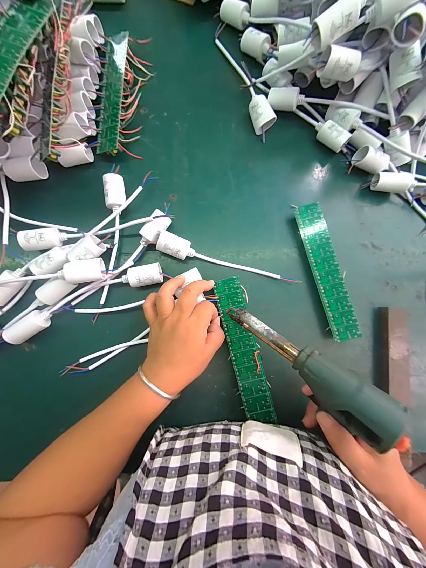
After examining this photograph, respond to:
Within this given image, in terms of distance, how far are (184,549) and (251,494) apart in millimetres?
54

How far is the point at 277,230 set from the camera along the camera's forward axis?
321 mm

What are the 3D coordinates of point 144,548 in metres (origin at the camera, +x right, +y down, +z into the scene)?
(-0.046, 0.179, 0.139)

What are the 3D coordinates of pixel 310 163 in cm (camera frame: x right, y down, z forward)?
(15.7, -19.3, 32.9)

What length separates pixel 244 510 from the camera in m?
0.142

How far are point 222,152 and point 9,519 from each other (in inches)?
19.49

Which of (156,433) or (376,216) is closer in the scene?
(156,433)

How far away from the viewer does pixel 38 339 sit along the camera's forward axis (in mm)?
292

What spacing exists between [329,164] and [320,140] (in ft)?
0.131

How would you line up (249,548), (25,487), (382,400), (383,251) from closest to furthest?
1. (249,548)
2. (382,400)
3. (25,487)
4. (383,251)

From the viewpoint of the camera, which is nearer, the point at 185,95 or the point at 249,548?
the point at 249,548

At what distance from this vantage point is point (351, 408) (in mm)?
170

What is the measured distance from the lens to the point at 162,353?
0.236m

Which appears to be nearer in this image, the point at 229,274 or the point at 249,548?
the point at 249,548

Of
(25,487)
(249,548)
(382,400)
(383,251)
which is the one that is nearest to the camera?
(249,548)

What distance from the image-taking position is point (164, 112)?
0.335 metres

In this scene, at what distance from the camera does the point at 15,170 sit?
0.283 m

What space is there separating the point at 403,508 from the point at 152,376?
273mm

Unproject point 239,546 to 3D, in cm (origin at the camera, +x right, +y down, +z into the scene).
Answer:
(1.6, 15.9, 12.4)

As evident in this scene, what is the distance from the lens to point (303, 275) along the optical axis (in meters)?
0.309

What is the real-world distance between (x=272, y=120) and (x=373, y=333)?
35.8 centimetres

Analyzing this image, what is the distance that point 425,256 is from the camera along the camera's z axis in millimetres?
318

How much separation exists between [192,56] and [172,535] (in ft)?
1.949
